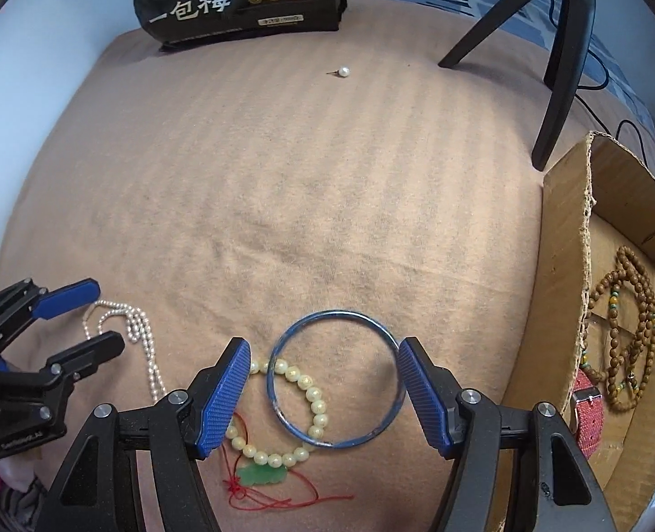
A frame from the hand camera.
Operator: distance camera the cardboard box at <560, 259>
[1] 97mm
[2] 68mm
Robot: 1
Operator: What distance separates the loose pearl stud at <343, 72> from the camera?
[1] 106mm
[2] 176mm
Robot: 2
Operator: Please estimate how far the cardboard box at <560, 259> lies from point <150, 371>.
[1] 232mm
[2] 137mm
Robot: 1
Operator: Point <171, 357> is how far from the camera?
[1] 139mm
[2] 279mm
[3] 70mm
[4] 559mm
Robot: 1
